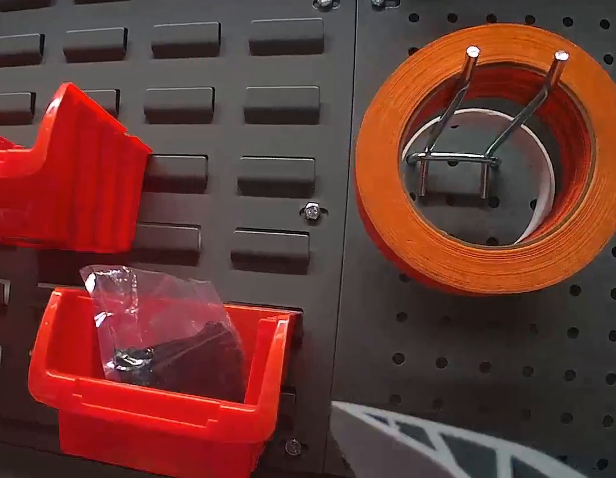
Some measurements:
Q1. What's the z-distance of the surface at column 118, row 316 from the camera? Use mm. Leave out the unit.
A1. 250

Q2. What's the camera's distance to the surface at column 171, row 220? Use mm. Leave out the unit.
A2. 387

Q3. From the camera, how far is the surface at column 414, row 40? Use mm. Leave out the unit.
A3. 400

Q4. i need the depth for the surface at column 444, row 194
Use mm. Leave out the unit.
A4. 382

Q5. how far away is the surface at column 434, row 184 from the camera in this shot
Use mm. Leave out the unit.
A5. 383

Q6. Depth reading at the surface at column 33, row 25? Use mm. Leave out the unit.
A6. 418

Q7. I want to know how far the surface at column 324, row 103 is from the camera. Use mm. Leave out the unit.
A7. 396

